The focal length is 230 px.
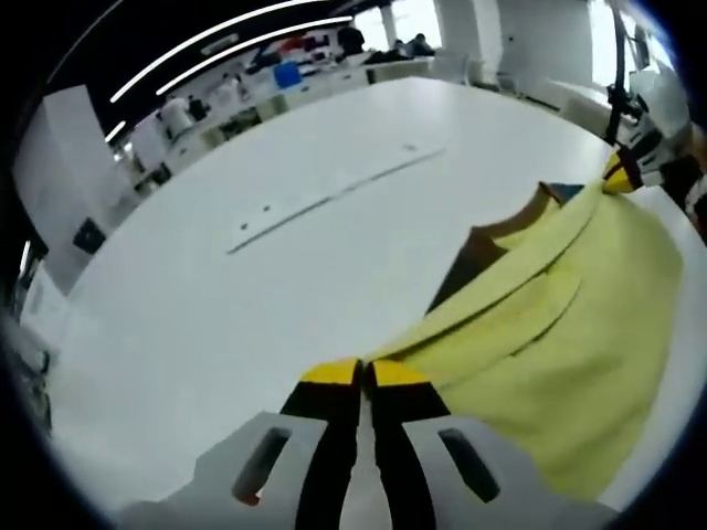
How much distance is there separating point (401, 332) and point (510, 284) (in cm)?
7.6

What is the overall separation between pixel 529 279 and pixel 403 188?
0.479 feet

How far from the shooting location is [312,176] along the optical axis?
0.28 m

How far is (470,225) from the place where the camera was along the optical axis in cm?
17.5

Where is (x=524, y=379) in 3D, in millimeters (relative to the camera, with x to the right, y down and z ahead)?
(84, 61, 88)

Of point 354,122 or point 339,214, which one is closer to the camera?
point 339,214

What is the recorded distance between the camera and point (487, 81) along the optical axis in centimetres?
218.6

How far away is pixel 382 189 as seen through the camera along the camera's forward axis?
228 millimetres

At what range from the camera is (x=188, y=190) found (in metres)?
0.40

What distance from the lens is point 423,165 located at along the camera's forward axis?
9.68 inches

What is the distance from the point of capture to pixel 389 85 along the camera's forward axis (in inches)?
24.86

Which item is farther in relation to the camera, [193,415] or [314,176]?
[314,176]

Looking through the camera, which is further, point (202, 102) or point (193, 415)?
point (202, 102)

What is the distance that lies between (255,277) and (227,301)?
0.03 metres

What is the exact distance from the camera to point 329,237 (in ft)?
0.65

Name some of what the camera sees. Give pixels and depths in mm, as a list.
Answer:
- white table (276,287): 174 mm
- yellow garment (552,331): 100 mm
- thin pale strip (331,199): 235 mm

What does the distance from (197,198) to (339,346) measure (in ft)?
1.30

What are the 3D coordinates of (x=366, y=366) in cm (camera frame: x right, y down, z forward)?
(0.2, 5.4, 11.3)
